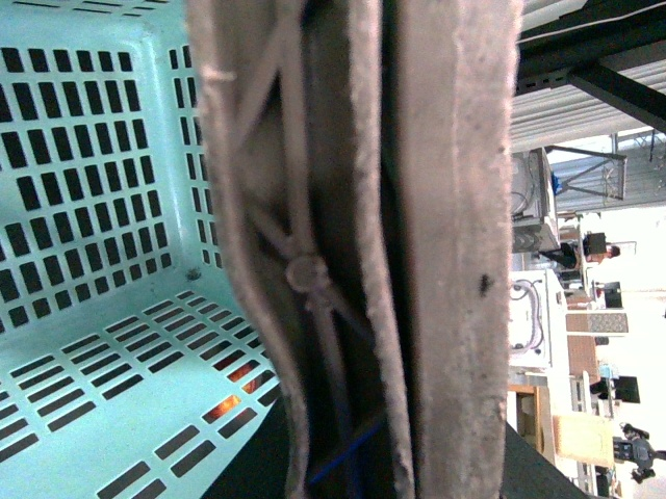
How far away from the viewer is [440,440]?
60mm

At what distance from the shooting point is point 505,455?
0.06m

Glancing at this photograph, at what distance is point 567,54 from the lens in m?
0.64

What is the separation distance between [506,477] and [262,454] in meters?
0.04

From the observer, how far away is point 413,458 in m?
0.06

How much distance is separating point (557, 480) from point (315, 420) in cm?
3.6

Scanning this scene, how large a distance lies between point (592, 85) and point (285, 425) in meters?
0.73

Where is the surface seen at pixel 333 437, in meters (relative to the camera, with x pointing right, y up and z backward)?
(0.000, -0.029, -0.066)

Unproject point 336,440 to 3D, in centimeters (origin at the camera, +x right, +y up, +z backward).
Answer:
(0.1, -2.9, -6.5)

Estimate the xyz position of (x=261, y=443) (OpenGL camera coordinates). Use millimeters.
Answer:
(-11, -29, -63)

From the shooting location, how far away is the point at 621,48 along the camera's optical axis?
60.0 centimetres

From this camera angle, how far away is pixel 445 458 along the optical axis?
0.200 feet

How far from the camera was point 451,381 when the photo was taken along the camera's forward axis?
0.06 meters

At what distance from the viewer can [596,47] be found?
61.4 centimetres

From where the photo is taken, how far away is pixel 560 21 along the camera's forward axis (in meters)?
0.63
